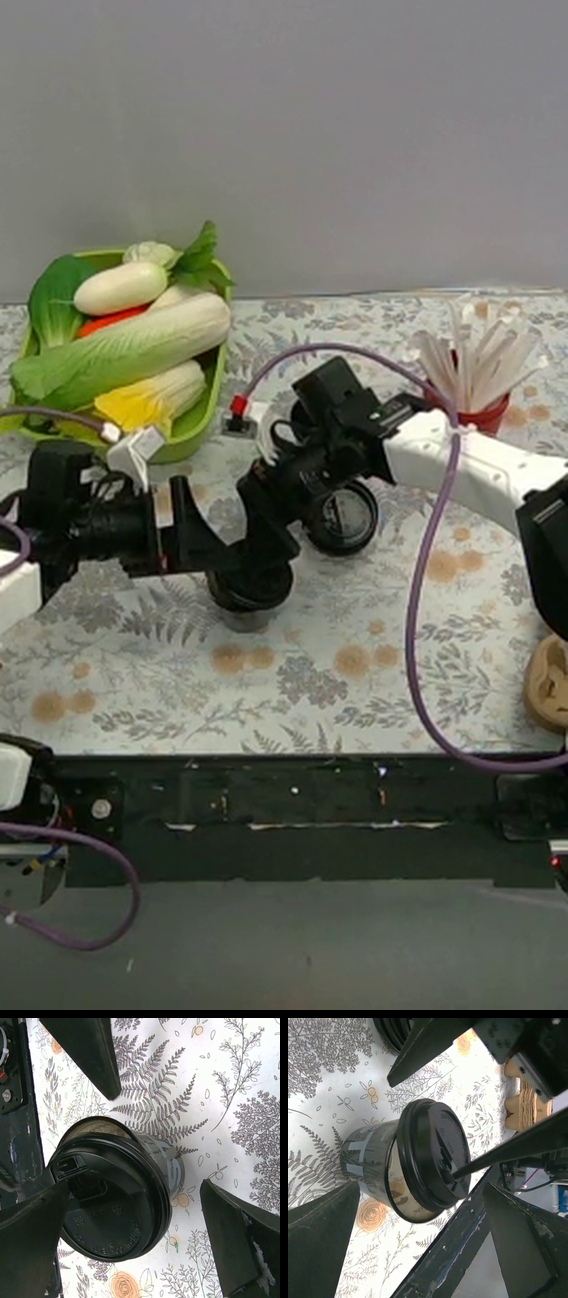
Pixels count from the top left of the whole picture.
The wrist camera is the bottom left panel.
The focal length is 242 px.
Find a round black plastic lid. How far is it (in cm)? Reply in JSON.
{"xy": [112, 1202], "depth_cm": 13.9}
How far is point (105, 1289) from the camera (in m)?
0.284
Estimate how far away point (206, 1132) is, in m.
0.216
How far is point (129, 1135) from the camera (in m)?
0.148
